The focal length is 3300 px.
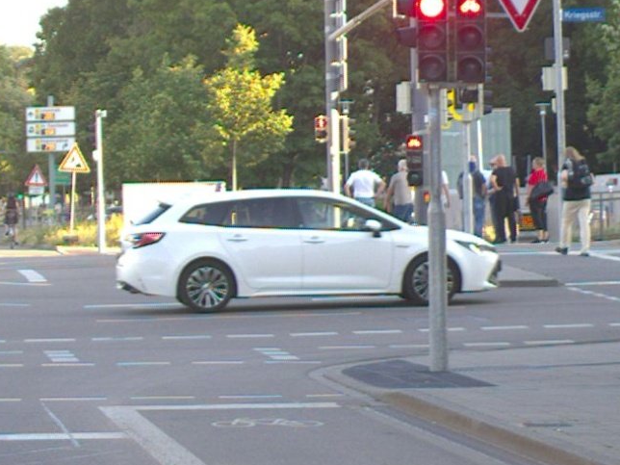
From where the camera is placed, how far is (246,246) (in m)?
39.2

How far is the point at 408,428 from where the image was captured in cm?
2267

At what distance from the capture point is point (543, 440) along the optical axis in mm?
20600

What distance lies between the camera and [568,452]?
781 inches

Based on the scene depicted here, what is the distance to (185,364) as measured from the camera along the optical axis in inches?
1218

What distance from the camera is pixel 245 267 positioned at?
39.1 m

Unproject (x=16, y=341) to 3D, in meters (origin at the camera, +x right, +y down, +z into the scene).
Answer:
(-3.08, 1.13, 34.62)

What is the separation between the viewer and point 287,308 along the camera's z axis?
129 feet

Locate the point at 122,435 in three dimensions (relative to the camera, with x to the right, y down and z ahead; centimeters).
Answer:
(-127, 137, 2236)

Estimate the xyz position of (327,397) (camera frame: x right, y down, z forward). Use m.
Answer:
(0.15, 1.33, 26.78)

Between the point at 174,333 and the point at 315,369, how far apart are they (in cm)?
575

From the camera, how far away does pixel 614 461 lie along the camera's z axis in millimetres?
18521

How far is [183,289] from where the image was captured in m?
39.1
